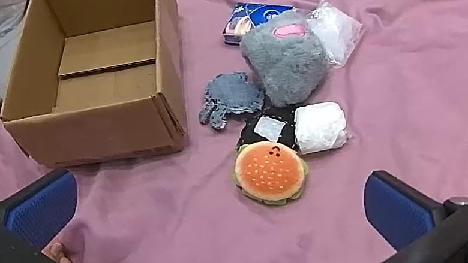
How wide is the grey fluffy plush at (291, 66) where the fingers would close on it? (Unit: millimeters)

Roughly 65 mm.

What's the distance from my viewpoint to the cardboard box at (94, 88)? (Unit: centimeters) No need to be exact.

Roughly 51 cm.

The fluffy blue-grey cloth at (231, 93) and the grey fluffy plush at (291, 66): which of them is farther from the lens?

The fluffy blue-grey cloth.

